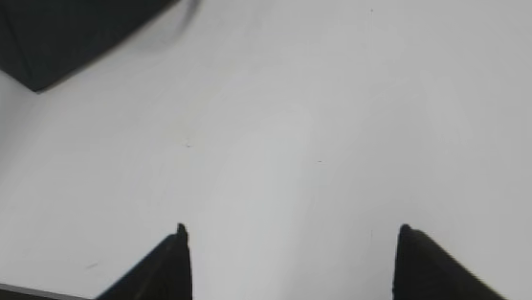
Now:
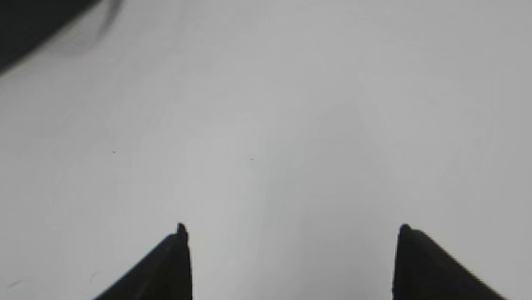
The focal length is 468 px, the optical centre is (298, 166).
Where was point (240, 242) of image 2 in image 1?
[305, 243]
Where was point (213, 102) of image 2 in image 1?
[283, 101]
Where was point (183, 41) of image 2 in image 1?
[256, 41]
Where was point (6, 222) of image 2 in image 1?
[87, 207]
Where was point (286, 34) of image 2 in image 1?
[358, 37]
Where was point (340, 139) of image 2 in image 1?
[409, 145]
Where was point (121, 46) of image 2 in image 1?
[198, 44]
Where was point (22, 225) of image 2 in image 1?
[101, 211]
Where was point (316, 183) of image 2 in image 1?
[383, 188]
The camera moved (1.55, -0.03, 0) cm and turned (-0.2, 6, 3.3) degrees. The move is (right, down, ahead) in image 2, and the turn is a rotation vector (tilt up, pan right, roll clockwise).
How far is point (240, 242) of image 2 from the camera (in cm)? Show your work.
Same point in image 1: (305, 243)
Lens distortion: small
With the camera's turn undone = (305, 243) rotated by (0.2, -6, -3.3) degrees = (260, 242)
Disparity in x = 260 - 240 = 20 px
Pixels from centre = 260 - 298 = -38 px
Depth = (focal length * move right - pixels from centre * move ahead) / disparity = (468 * 1.55 - (-38) * 0) / 20 = (725.4 - 0) / 20 = 725.4 / 20 = 36.3 cm
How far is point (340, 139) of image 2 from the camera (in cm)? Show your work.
Same point in image 1: (409, 145)
Lens distortion: small
With the camera's turn undone = (409, 145) rotated by (0.2, -6, -3.3) degrees = (357, 139)
Disparity in x = 357 - 340 = 17 px
Pixels from centre = 357 - 298 = 59 px
Depth = (focal length * move right - pixels from centre * move ahead) / disparity = (468 * 1.55 - 59 * 0) / 17 = (725.4 - 0) / 17 = 725.4 / 17 = 42.7 cm
